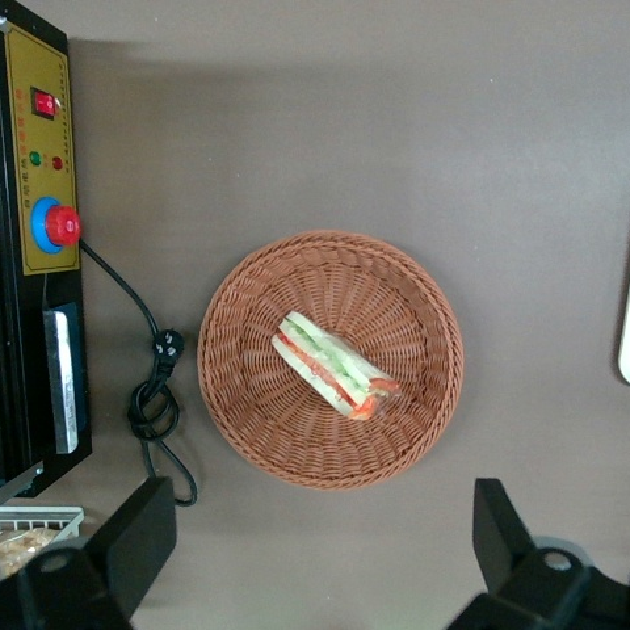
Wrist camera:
> Thinking about their actual sizes, which is smaller, the round reddish-brown basket at column 361, row 289 or the sandwich?
the sandwich
> Does the round reddish-brown basket at column 361, row 289 need to move down or up in the image so that it reaches the sandwich?
down
